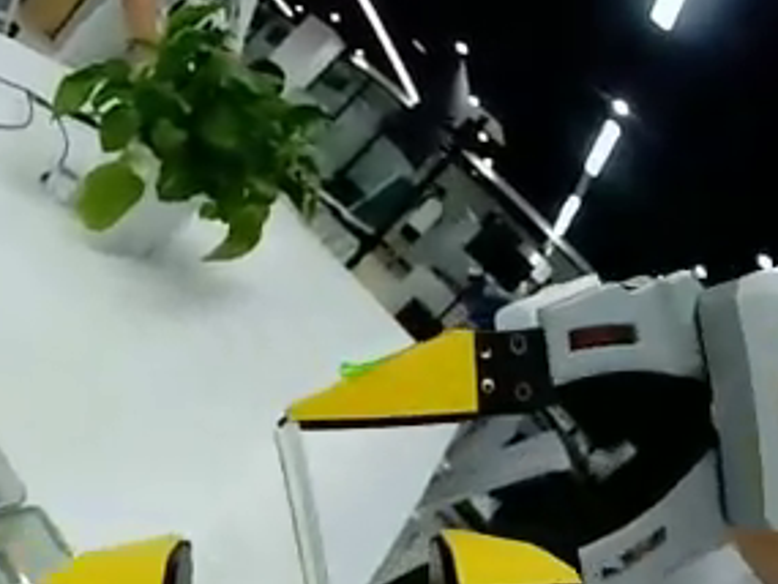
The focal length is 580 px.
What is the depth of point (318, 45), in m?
5.283
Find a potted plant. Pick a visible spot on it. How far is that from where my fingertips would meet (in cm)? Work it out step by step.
Where the fingertips would meet: pixel (320, 555), depth ≈ 11.6 cm
Potted plant: pixel (197, 126), depth ≈ 62.8 cm
Ahead = object depth - fingertip depth = 62.8 - 11.6 = 51.2 cm
Right of the fingertips ≈ -12.4 cm
Down from the fingertips ≈ -23.9 cm
Straight-line distance = sqrt(ahead^2 + right^2 + down^2) = sqrt(51.2^2 + (-12.4)^2 + (-23.9)^2) = 57.8 cm
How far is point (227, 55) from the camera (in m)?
0.660
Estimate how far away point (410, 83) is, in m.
5.407
